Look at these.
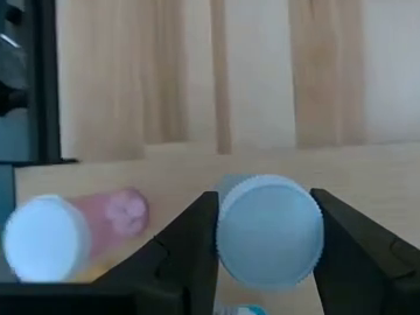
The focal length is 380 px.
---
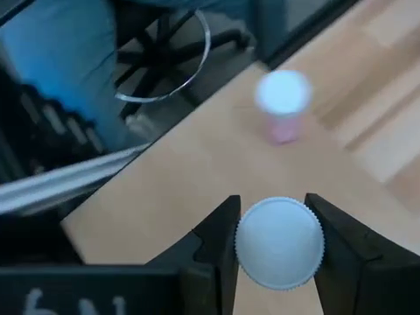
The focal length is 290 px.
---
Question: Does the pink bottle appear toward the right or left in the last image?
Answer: right

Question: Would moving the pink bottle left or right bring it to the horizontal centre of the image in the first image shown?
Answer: right

